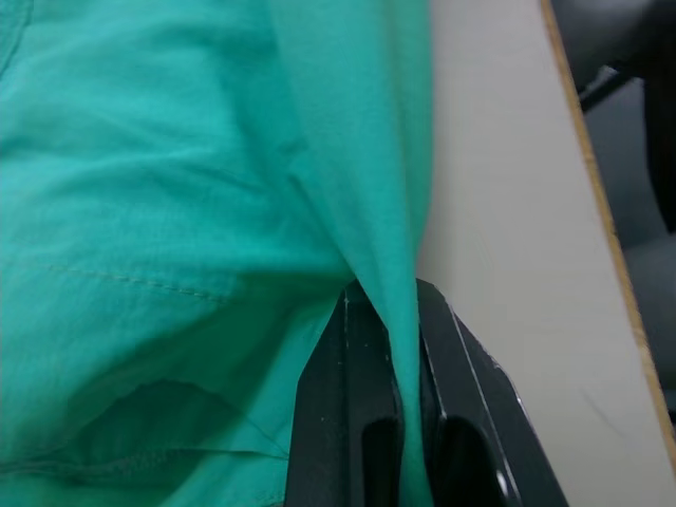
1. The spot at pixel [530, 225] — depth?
approx. 122 mm
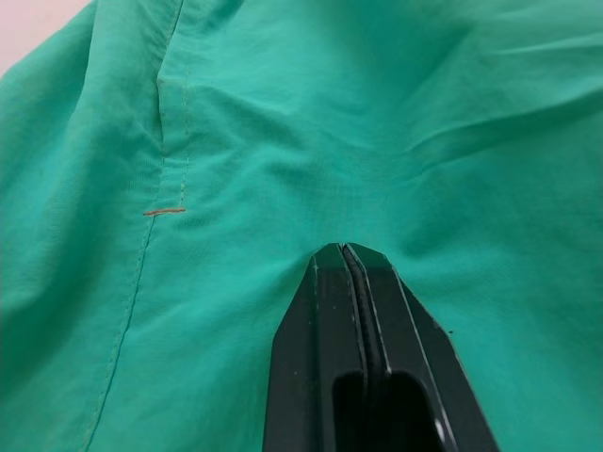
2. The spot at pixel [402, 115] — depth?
approx. 114 mm
